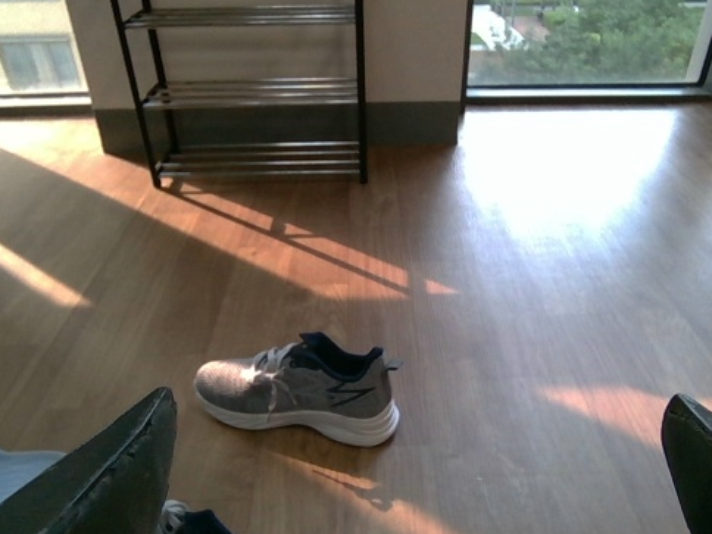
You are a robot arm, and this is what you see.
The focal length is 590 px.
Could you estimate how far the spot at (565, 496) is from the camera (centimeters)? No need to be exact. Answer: 65 cm.
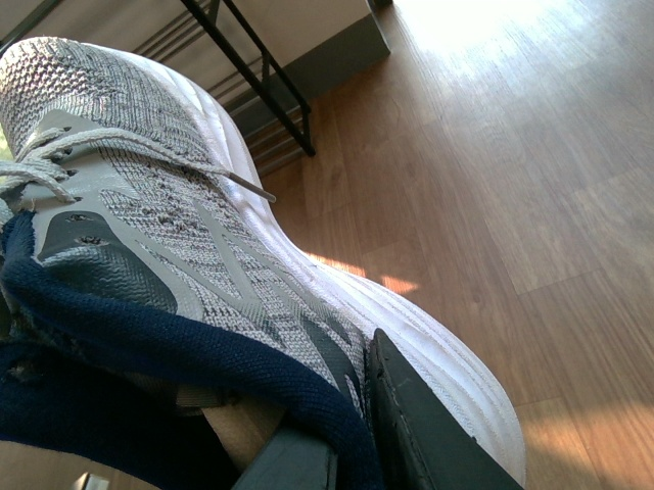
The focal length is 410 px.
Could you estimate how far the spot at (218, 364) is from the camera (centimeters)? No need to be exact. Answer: 6 cm.
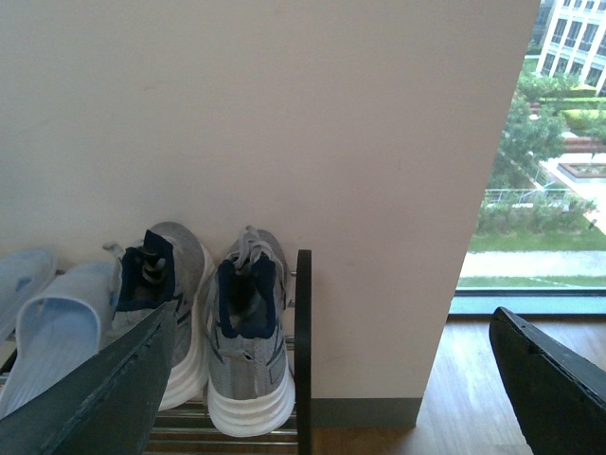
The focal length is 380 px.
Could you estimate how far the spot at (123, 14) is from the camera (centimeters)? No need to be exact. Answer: 42 cm.
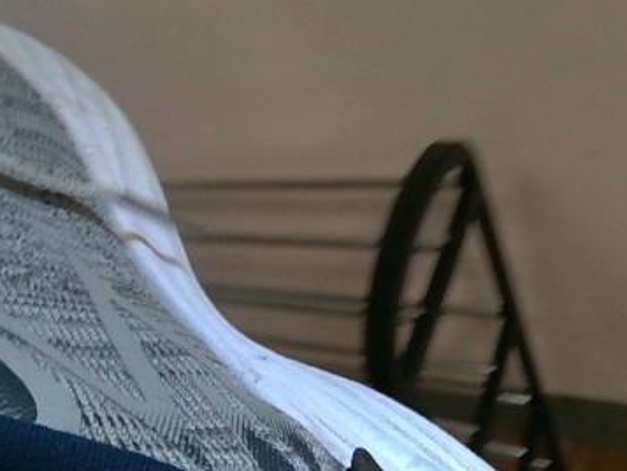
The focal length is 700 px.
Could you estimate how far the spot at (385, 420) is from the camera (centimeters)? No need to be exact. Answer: 13 cm.
